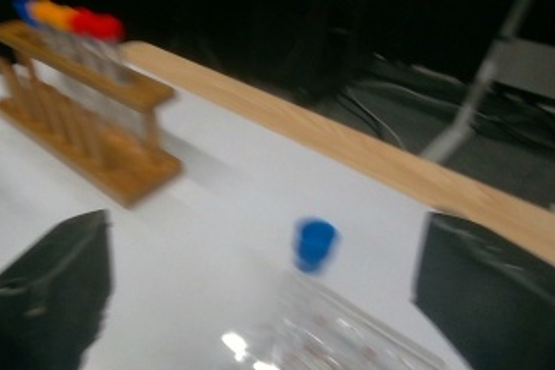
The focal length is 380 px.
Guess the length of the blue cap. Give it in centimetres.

I'd say 2.3 cm.

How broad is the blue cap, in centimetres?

1.5 cm, roughly.

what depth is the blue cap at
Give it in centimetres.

Around 14.9 cm.

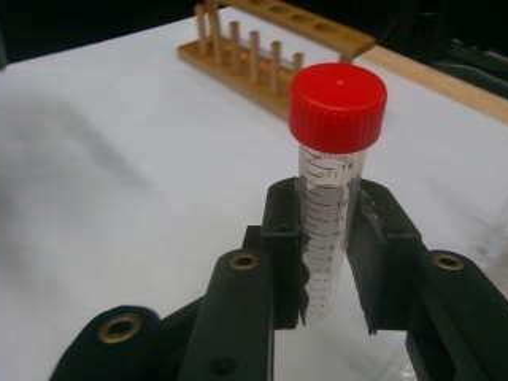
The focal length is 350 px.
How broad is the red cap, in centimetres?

1.7 cm, roughly.

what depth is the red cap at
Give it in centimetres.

Around 5.7 cm.

